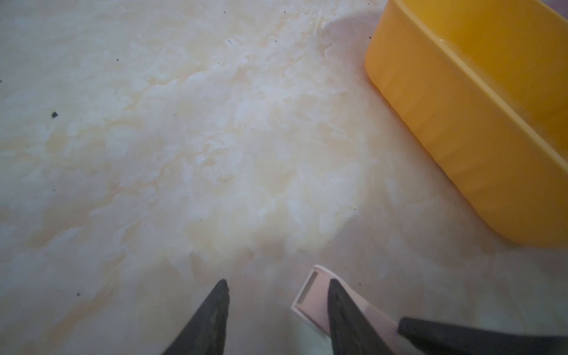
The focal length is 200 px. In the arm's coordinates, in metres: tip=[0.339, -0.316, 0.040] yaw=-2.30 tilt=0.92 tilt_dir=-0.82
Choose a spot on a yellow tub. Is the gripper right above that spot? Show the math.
Yellow tub: pixel (440, 77)
Going straight down, the gripper lands at: (268, 289)
Error right in the picture ≈ 0.116 m
Error up in the picture ≈ 0.125 m
Picture right, in the arm's axes = (cos(yaw), sin(yaw)) = (cos(-2.30), sin(-2.30)) = (-0.666, -0.746)
Picture up, in the arm's axes = (-sin(yaw), cos(yaw)) = (0.746, -0.666)
Move = error right × picture right + error up × picture up = 0.116 × (-0.666, -0.746) + 0.125 × (0.746, -0.666) = (0.016, -0.170) m
Goal = tip + move = (0.339, -0.316) + (0.016, -0.170) = (0.355, -0.486) m
Distance to move = √(0.016² + (-0.170)²) = 0.171 m
Lined up (within 0.02 m)? 0.171 ≥ 0.02, so no
